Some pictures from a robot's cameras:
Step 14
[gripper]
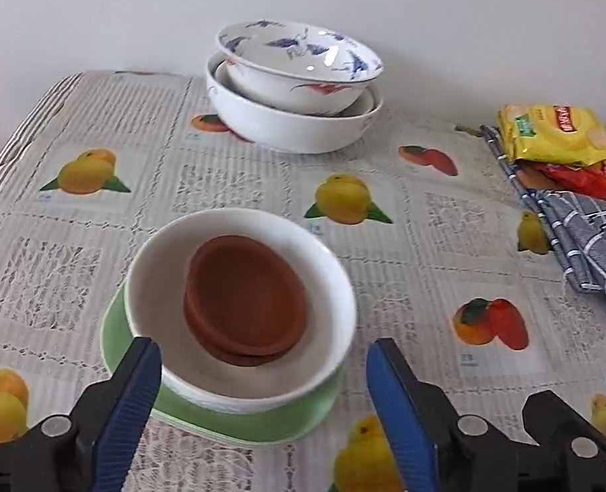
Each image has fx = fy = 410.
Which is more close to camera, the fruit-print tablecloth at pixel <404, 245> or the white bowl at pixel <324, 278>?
It's the white bowl.
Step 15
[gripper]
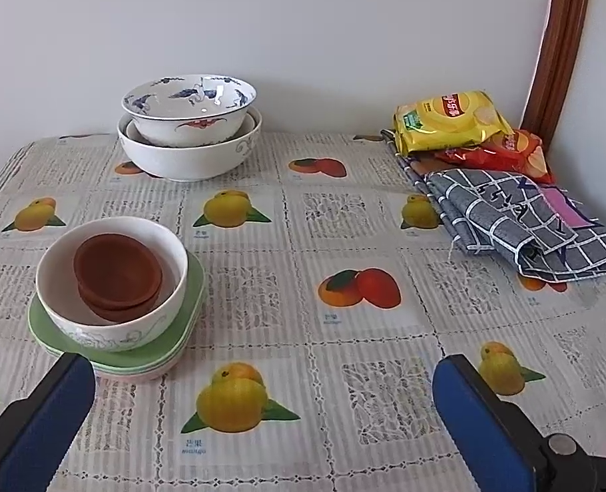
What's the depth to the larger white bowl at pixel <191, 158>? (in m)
Somewhere near 0.462 m.
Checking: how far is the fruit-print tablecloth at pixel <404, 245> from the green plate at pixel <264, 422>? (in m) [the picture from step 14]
0.229 m
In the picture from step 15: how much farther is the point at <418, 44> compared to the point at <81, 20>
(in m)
Something like 0.139 m.
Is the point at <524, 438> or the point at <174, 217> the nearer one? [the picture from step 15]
The nearer one is the point at <524, 438>.
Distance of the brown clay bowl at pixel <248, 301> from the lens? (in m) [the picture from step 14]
It's about 0.230 m away.
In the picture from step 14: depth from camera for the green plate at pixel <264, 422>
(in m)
Estimated at 0.201 m.
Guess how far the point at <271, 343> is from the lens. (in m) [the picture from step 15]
Roughly 0.347 m from the viewpoint.
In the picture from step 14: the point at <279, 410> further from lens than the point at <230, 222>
no
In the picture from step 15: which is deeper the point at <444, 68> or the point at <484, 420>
The point at <444, 68>.
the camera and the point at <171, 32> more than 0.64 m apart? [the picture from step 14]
no
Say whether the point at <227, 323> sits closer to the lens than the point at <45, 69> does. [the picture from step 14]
yes
